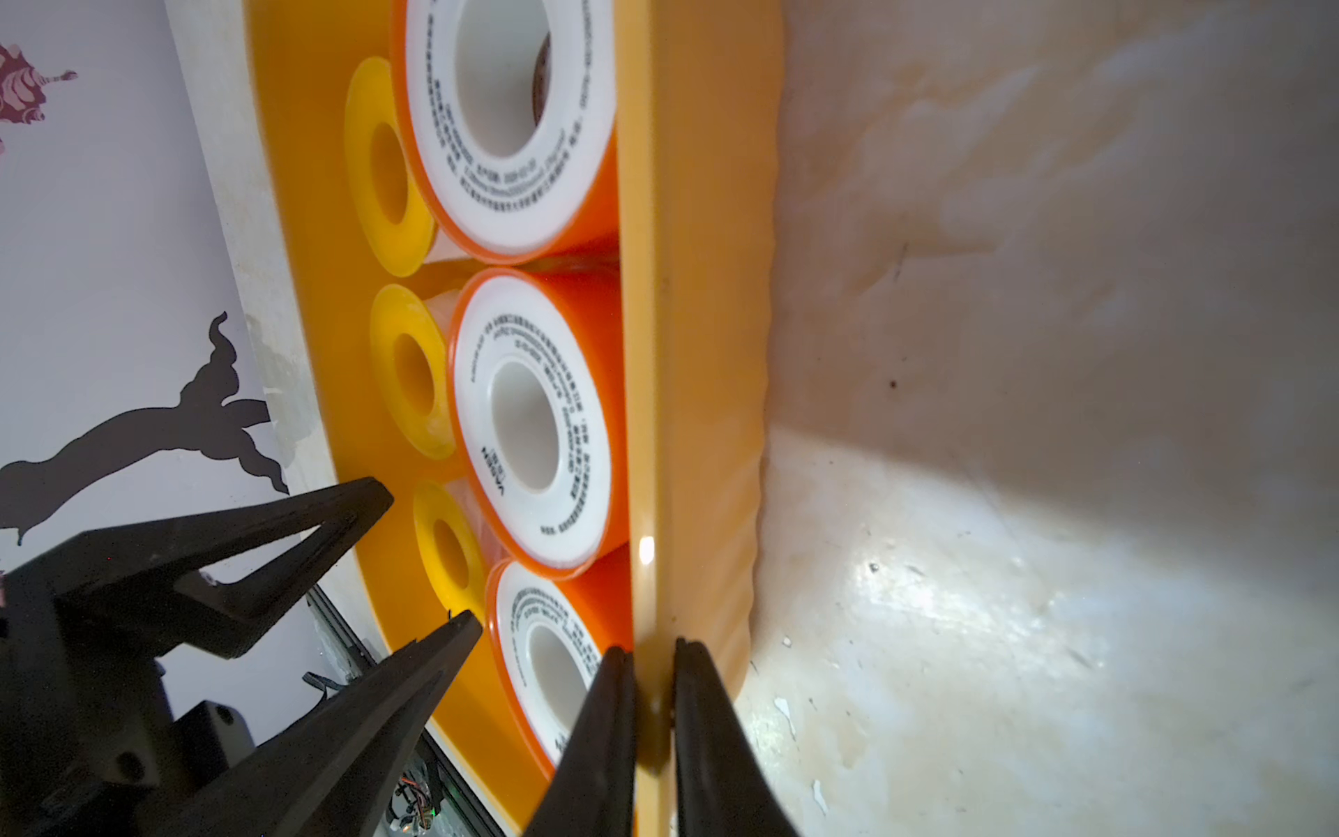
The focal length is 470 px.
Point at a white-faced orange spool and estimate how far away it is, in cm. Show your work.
Position in the image: (537, 329)
Edge pixels: (531, 275), (543, 576)
Apparent size = √((543 − 531)² + (576 − 275)²) = 301 px
True size ≈ 7.1 cm
Depth = focal length × true size / apparent size = 470 × 7.1 / 301 = 11.1 cm
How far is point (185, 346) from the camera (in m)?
0.552
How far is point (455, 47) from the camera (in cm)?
10.2
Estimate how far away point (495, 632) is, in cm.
15.8
